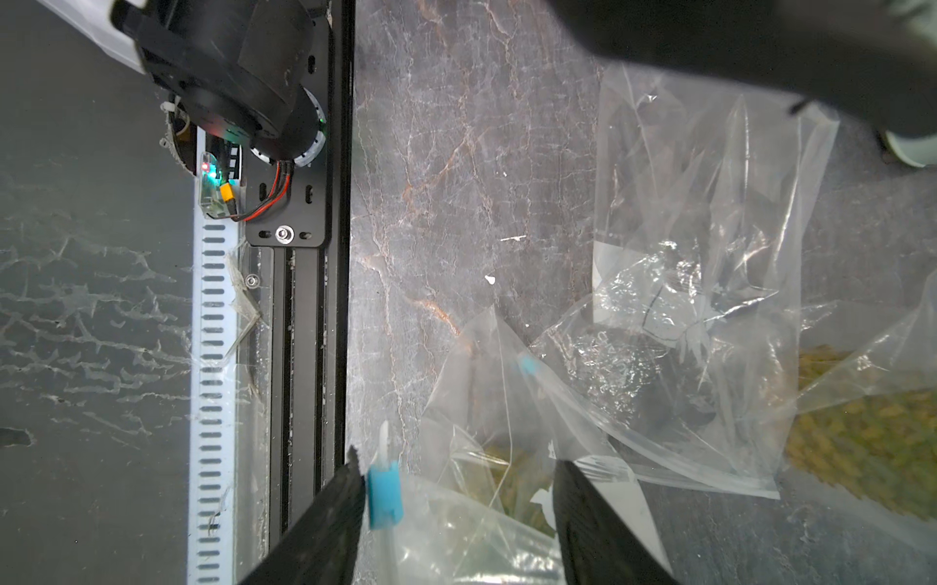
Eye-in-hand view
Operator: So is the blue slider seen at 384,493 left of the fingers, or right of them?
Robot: Left.
